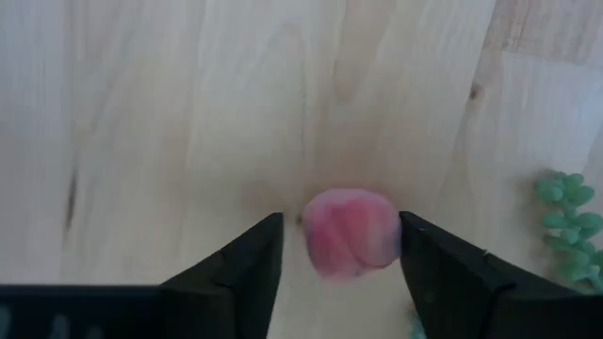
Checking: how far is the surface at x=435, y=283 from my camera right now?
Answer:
2.9 in.
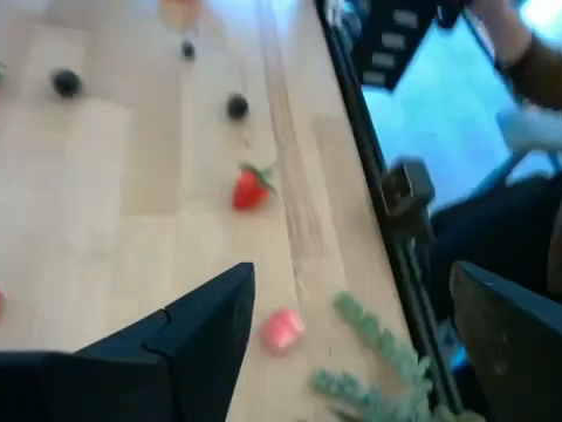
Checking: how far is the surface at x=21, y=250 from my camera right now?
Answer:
11.4 in.
